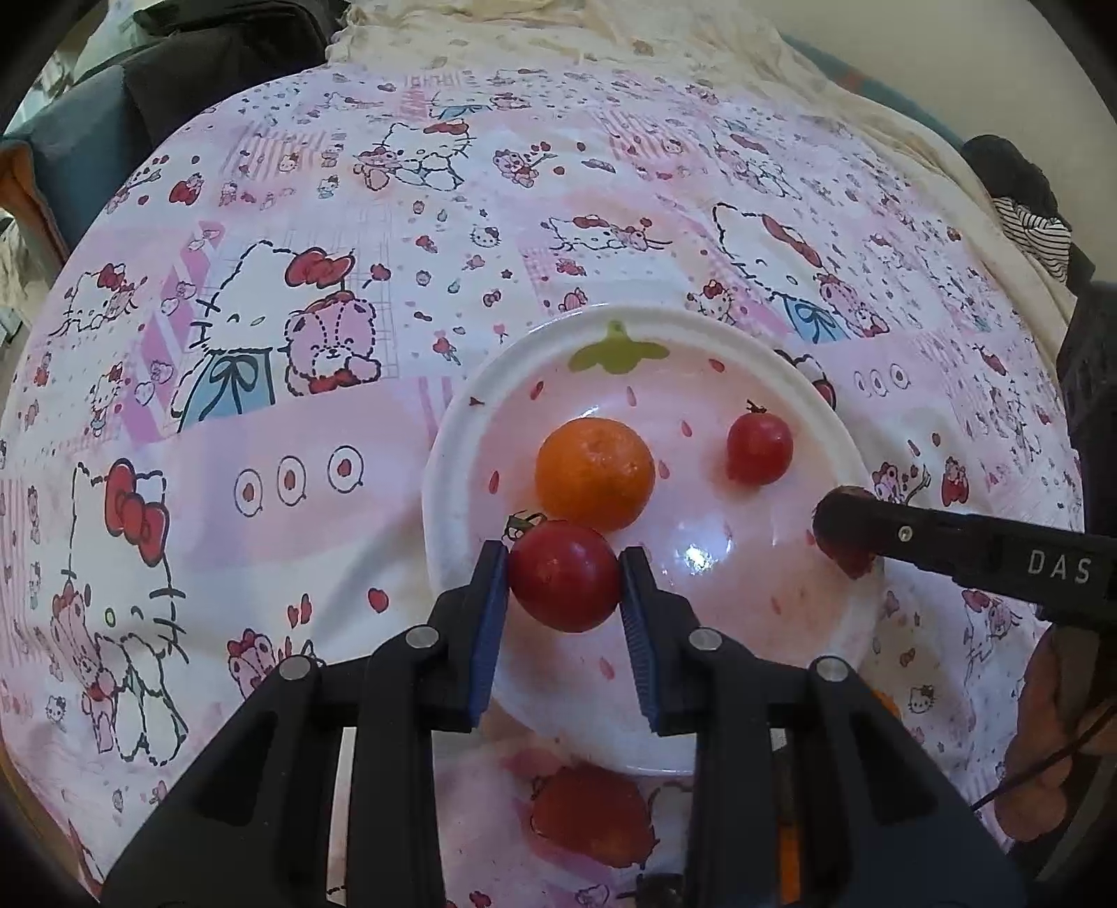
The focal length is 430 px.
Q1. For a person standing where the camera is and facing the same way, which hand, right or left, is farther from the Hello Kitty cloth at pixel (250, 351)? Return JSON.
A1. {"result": "right"}

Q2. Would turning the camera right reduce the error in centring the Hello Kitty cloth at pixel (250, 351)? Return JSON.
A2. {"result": "no"}

